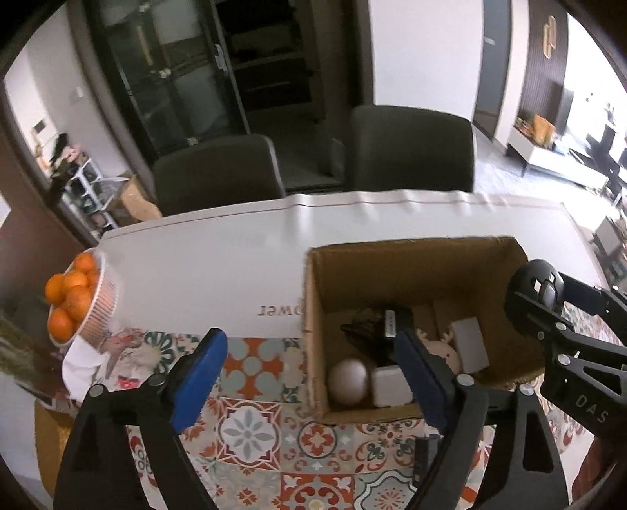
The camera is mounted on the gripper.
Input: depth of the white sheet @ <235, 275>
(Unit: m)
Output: 0.404 meters
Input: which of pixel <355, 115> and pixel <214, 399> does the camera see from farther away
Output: pixel <355, 115>
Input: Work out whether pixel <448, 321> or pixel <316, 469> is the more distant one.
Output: pixel <448, 321>
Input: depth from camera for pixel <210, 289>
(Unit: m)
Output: 0.394 meters
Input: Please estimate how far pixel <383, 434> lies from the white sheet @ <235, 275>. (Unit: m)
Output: 0.339 meters
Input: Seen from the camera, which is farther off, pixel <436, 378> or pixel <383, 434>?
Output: pixel <383, 434>
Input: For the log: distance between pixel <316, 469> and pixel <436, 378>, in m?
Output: 0.264 meters
